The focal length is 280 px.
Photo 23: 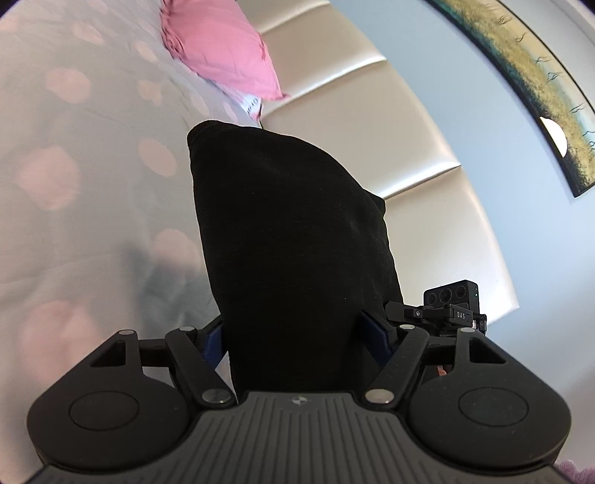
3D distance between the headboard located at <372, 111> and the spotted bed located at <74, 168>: 0.810 metres
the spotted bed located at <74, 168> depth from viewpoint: 0.184 metres
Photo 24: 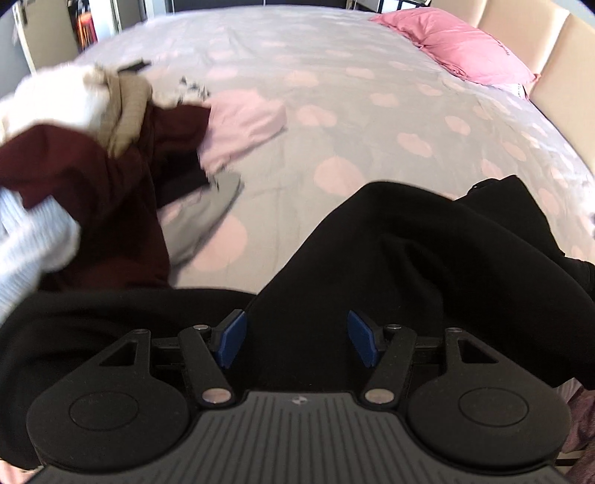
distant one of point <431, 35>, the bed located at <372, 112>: Point <431, 35>
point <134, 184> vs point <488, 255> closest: Point <488, 255>
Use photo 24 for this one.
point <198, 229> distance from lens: 0.271 metres
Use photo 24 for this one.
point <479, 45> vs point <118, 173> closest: Point <118, 173>
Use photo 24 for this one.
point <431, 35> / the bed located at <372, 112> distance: 0.726 metres
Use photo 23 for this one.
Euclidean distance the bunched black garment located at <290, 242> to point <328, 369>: 0.060 metres
